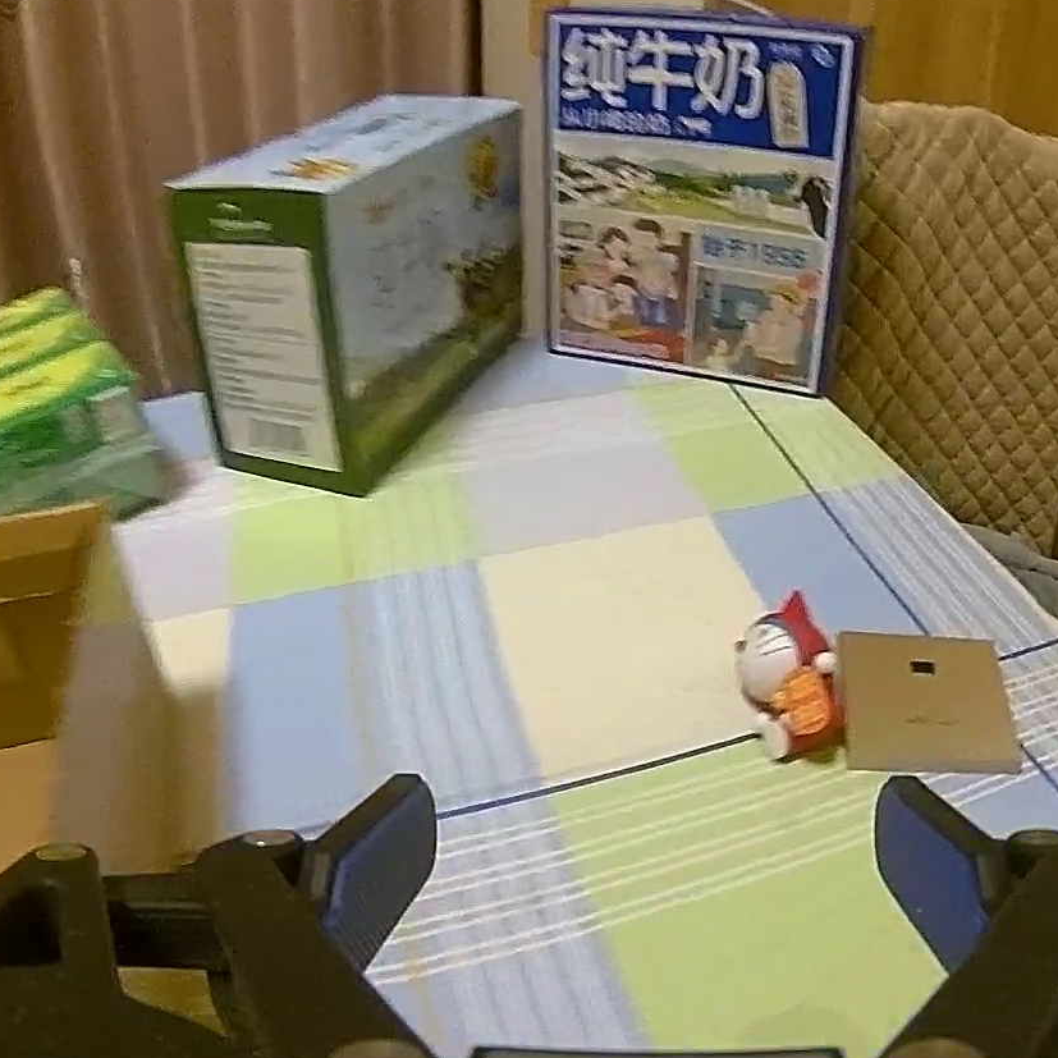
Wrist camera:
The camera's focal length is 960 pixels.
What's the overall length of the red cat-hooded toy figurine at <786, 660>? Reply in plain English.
Somewhere around 6.8 cm.
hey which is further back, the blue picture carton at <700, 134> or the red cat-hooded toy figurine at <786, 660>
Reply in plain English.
Farther: the blue picture carton
